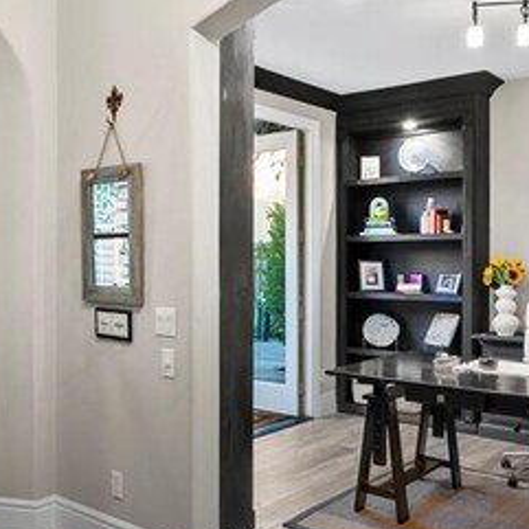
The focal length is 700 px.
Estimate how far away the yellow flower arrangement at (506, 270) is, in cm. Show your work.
Opposite edges: (481, 272), (526, 272)
Physical span ≈ 35.0 cm
Span in the image = 526 - 481 = 45 px
Distance = focal length * physical span / span in the image = 700 * 35.0 / 45 = 544.4 cm
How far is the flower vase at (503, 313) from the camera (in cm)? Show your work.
Opposite edges: (505, 284), (505, 336)
Physical span ≈ 40.2 cm
Span in the image = 336 - 284 = 52 px
Distance = focal length * physical span / span in the image = 700 * 40.2 / 52 = 541.2 cm
